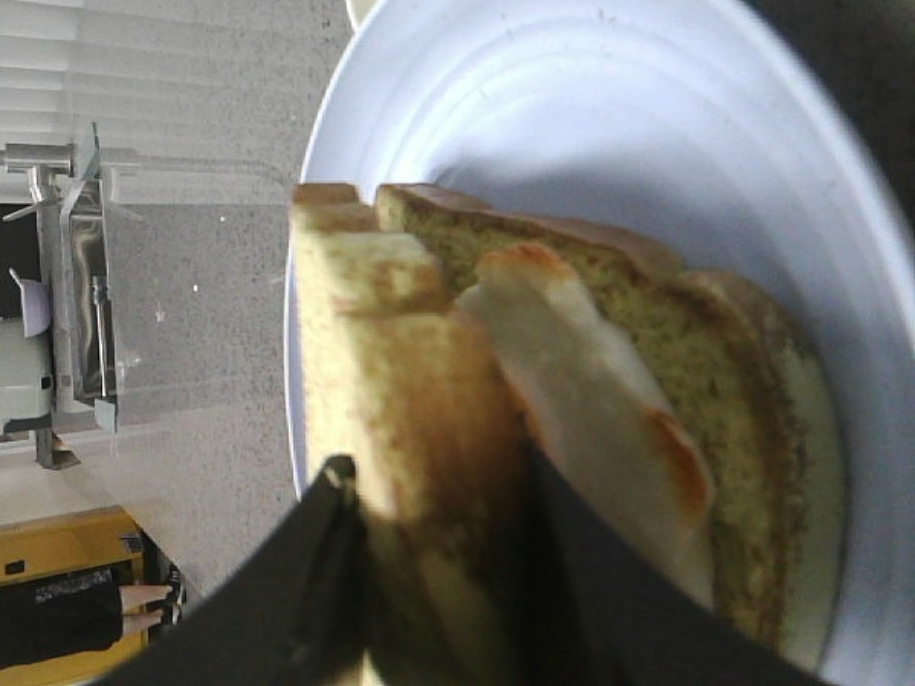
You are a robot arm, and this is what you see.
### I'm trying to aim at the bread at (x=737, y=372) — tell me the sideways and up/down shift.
right 0.046 m; up 0.019 m

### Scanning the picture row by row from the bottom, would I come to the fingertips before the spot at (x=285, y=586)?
no

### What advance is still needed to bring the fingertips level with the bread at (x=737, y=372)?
0.010 m

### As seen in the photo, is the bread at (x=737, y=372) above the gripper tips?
yes

